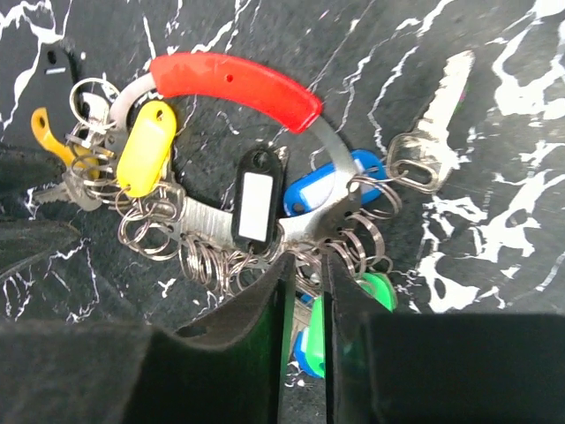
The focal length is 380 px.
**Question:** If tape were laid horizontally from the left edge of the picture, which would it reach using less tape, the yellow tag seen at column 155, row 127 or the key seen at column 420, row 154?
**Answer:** the yellow tag

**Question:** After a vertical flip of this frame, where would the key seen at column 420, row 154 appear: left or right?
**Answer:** right

